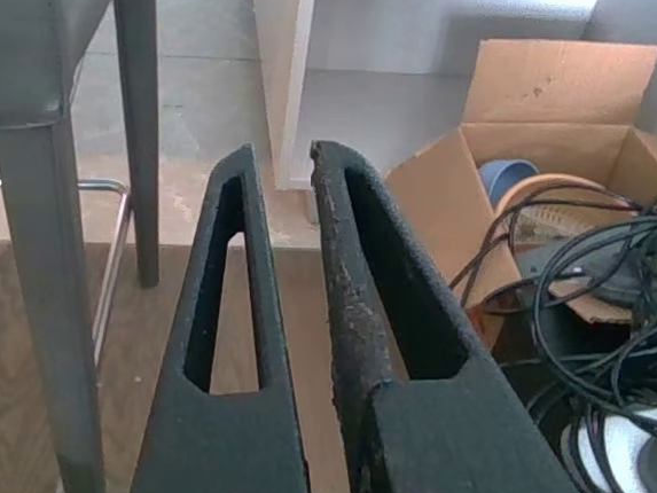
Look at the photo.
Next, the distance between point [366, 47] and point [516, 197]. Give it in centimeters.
46.6 cm

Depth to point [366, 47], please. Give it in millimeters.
1270 mm

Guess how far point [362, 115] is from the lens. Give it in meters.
1.180 m

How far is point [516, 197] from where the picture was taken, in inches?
37.0 in

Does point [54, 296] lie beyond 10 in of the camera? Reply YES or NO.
YES

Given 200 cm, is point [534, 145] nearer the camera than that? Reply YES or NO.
YES

